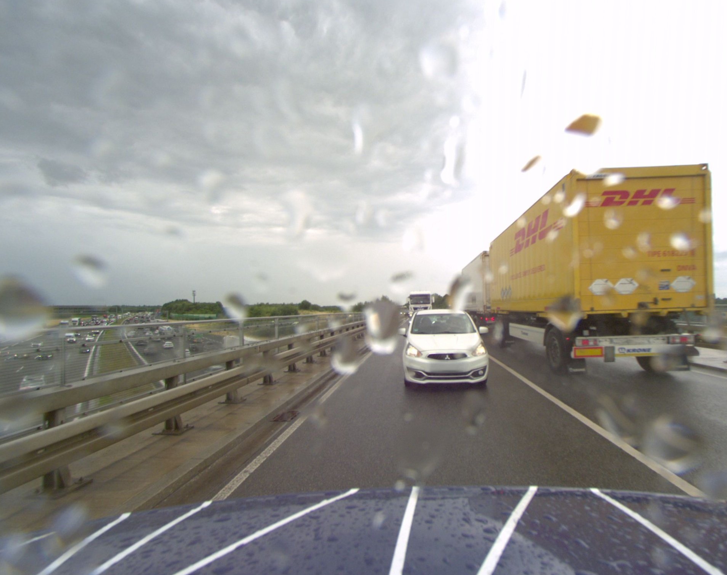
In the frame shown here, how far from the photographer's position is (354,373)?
894 centimetres

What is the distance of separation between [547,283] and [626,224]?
2.99 meters

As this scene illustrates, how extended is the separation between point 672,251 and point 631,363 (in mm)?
1529

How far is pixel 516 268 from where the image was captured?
9347mm

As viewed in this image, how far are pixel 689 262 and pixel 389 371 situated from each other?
263 inches

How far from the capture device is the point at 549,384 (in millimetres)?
6573

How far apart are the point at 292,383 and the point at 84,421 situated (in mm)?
4499

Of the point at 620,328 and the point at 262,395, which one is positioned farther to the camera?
the point at 262,395

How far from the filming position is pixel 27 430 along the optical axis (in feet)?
9.55

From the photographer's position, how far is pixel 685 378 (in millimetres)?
3853

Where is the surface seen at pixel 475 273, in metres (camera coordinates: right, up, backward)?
(5.58, 0.67, -16.54)

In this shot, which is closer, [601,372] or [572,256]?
[601,372]

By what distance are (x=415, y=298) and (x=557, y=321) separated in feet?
99.9

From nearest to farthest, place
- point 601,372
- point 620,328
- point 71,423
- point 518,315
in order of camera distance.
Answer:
1. point 71,423
2. point 620,328
3. point 601,372
4. point 518,315

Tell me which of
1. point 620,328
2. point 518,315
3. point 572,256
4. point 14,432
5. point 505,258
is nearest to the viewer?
point 14,432

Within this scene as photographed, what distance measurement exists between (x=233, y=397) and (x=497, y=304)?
9.94 m

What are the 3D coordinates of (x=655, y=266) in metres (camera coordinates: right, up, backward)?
(3.55, 0.27, -3.76)

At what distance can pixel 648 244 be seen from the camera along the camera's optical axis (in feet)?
12.4

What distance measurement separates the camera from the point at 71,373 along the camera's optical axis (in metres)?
4.46

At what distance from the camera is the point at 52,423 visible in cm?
311

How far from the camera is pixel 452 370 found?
6.20 m

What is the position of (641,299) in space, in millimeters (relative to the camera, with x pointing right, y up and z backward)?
(3467, -142, -3846)

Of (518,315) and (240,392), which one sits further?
(518,315)
